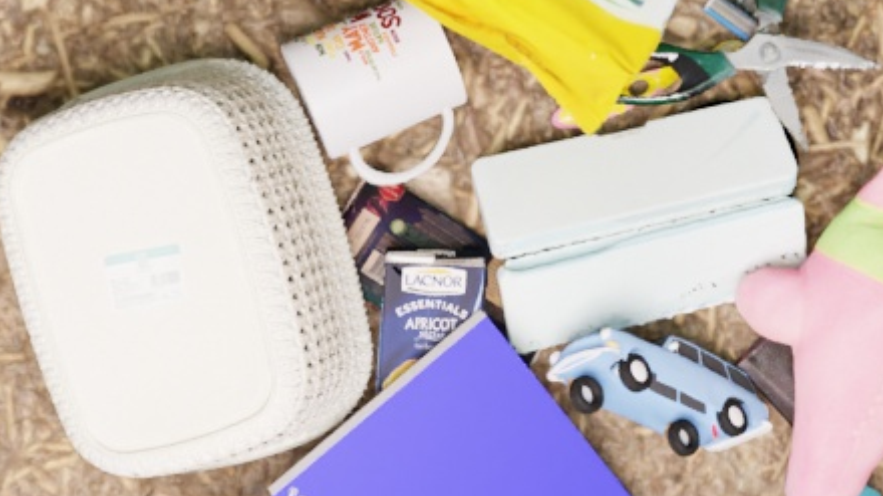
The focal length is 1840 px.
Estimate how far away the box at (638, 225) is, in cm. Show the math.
Opposite edges: (490, 249), (797, 176)
Physical size ≈ 19.7 cm
Size in pixels = sqrt((797 - 490)^2 + (249 - 176)^2) = 316 px
Depth = focal length * physical size / size in pixels = 1840 * 19.7 / 316 = 114.7 cm
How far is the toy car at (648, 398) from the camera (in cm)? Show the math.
Opposite edges: (565, 345), (764, 433)
Physical size ≈ 13.4 cm
Size in pixels = sqrt((764 - 565)^2 + (433 - 345)^2) = 218 px
Depth = focal length * physical size / size in pixels = 1840 * 13.4 / 218 = 113.1 cm
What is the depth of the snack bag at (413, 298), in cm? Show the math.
Opposite edges: (366, 182), (402, 368)
Physical size ≈ 11.8 cm
Size in pixels = sqrt((402 - 366)^2 + (368 - 182)^2) = 189 px
Depth = focal length * physical size / size in pixels = 1840 * 11.8 / 189 = 114.9 cm
